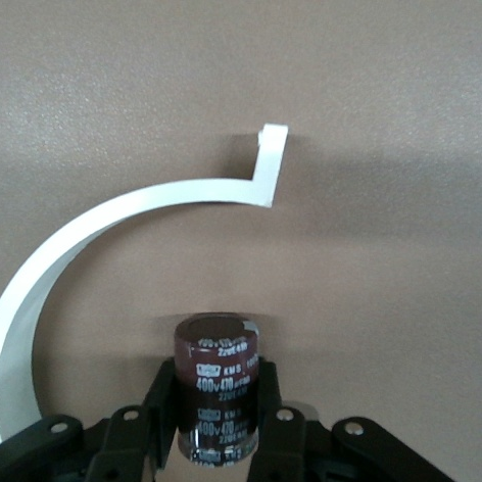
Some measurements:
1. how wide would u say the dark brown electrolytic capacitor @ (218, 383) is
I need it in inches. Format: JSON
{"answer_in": 1}
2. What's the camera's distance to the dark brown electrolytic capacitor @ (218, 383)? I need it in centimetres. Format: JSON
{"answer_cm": 13}
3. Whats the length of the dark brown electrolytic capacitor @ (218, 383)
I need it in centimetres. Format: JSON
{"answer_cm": 5}
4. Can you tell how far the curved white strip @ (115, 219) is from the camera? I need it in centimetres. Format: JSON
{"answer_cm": 12}
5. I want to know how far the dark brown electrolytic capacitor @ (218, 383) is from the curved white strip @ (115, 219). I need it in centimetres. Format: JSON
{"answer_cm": 6}
